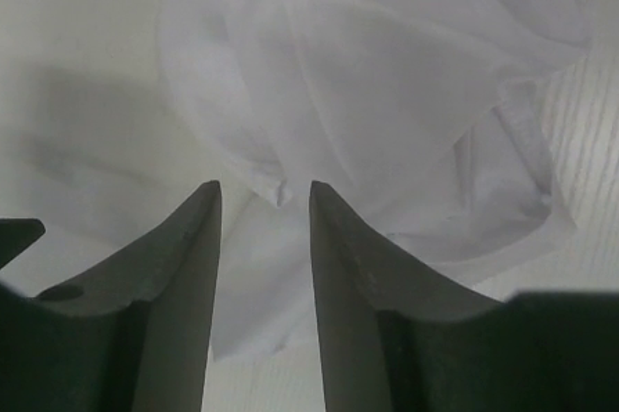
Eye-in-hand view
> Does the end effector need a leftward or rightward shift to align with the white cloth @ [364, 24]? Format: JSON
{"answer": "right"}
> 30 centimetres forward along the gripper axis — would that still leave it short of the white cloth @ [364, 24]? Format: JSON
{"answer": false}
